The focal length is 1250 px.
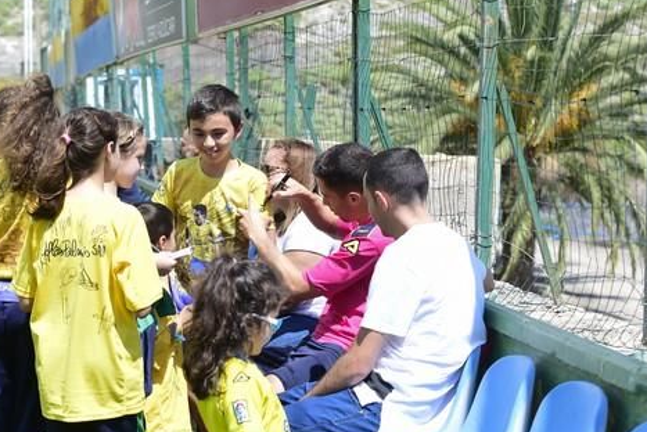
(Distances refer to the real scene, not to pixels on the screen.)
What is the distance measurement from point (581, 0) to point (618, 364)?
1704 mm

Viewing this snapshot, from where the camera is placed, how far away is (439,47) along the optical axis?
20.7 feet

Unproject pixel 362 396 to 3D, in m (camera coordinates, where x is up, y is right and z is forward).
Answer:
(-0.63, 0.13, 4.31)

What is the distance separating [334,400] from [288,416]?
18 centimetres

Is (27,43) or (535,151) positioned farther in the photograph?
(27,43)

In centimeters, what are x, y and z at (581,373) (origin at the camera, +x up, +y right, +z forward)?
(-48, 79, 387)

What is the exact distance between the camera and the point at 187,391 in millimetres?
5318

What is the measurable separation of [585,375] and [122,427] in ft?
5.29

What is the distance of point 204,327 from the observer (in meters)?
3.98

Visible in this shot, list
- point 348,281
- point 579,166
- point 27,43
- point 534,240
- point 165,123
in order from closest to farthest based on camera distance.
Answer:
point 348,281
point 534,240
point 579,166
point 165,123
point 27,43

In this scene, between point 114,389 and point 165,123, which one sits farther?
point 165,123

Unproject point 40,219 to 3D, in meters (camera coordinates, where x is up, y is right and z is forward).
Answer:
(-0.01, -0.98, 4.30)

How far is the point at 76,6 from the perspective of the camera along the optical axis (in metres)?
20.4

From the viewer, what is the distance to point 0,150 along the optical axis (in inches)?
178

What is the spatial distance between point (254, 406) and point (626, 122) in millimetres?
4143

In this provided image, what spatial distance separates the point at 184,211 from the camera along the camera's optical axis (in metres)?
5.79

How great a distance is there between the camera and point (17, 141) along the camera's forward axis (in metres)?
4.47

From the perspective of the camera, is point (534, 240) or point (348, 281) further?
point (534, 240)

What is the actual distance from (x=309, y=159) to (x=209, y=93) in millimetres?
588

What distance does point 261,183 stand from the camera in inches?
224

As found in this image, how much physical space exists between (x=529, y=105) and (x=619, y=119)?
1.70m

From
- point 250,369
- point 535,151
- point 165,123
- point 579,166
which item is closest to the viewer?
point 250,369

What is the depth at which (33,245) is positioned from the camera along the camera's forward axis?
14.2ft
